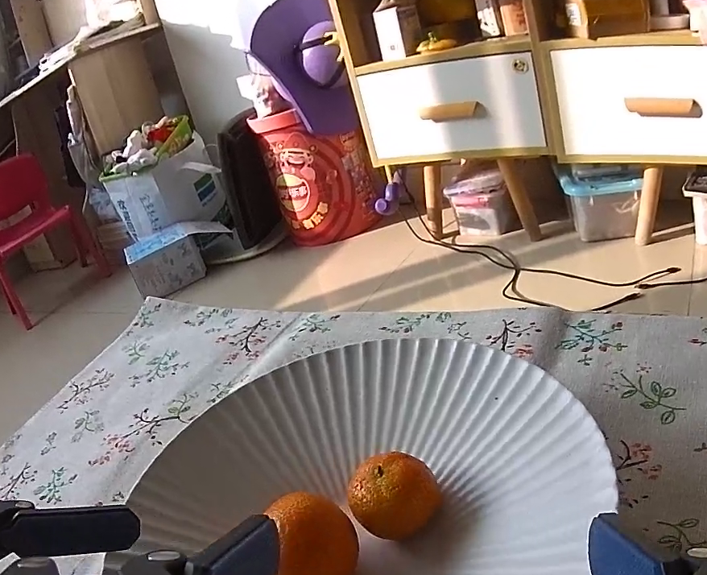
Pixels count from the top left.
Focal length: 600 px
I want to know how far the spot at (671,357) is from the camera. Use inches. Approximately 11.0 inches.
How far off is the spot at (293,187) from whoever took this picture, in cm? Approximately 140.7 centimetres.
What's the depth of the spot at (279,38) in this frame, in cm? Approximately 123.0 centimetres.
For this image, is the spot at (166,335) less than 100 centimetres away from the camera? Yes.
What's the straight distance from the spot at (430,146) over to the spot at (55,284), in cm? Approximately 148.7 centimetres.
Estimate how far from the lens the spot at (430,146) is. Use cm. Approximately 116.0 centimetres.
